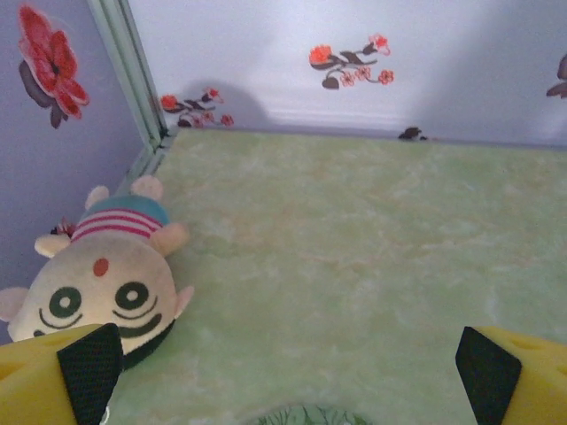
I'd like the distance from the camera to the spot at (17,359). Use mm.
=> about 69 millimetres
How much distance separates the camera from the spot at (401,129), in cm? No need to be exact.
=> about 52 centimetres
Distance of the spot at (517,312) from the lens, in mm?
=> about 321 millimetres
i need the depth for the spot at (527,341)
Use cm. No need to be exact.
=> about 8 centimetres
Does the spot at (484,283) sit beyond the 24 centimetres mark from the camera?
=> yes
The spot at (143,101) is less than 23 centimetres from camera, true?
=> no
